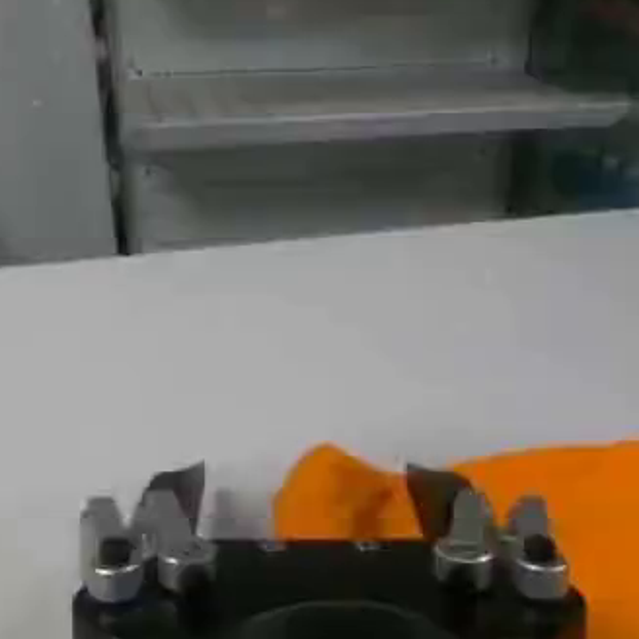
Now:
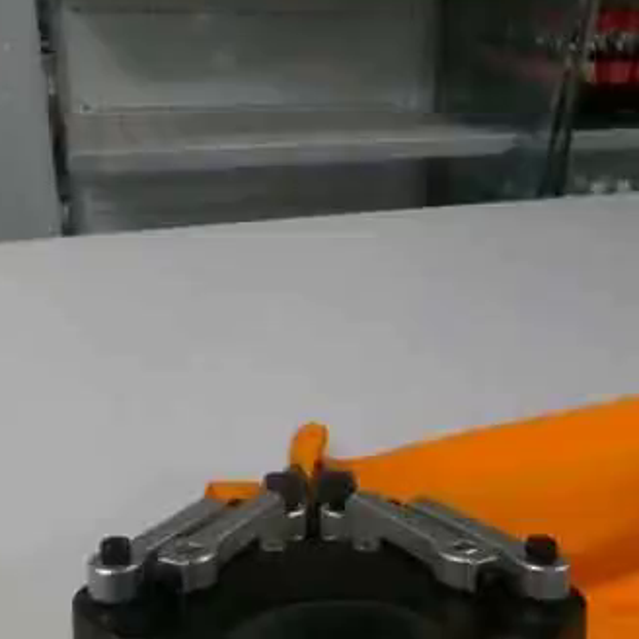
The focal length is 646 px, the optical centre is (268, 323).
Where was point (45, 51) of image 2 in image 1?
[94, 4]
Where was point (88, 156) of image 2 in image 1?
[143, 130]
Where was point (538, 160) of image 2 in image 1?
out of view
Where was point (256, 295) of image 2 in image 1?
[385, 357]
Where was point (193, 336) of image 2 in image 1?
[309, 435]
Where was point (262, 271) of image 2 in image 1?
[385, 315]
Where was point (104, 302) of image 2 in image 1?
[176, 368]
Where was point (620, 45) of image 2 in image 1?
out of view
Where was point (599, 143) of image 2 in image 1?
out of view
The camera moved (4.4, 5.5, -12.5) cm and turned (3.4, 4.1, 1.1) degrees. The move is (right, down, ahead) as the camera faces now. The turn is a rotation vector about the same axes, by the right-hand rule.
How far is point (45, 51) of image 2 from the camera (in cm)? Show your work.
In image 1: (94, 4)
Lens distortion: small
Without the rotation = (94, 4) rotated by (-3.4, -4.1, -1.1) degrees = (43, 48)
Disparity in y = 48 - 51 = -3 px, too small to triangulate
Depth ≈ 93.7 cm
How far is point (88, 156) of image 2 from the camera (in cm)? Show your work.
In image 1: (143, 130)
Lens distortion: small
Without the rotation = (143, 130) rotated by (-3.4, -4.1, -1.1) degrees = (93, 171)
Disparity in y = 171 - 156 = 15 px
Pixels from centre = 171 - 323 = -152 px
Depth = (focal length · move down - pixels from centre · move ahead) / disparity = (646 · 5.5 - (-152) · (-12.5)) / 15 = (3553 - 1900) / 15 = 1653 / 15 = 110.2 cm
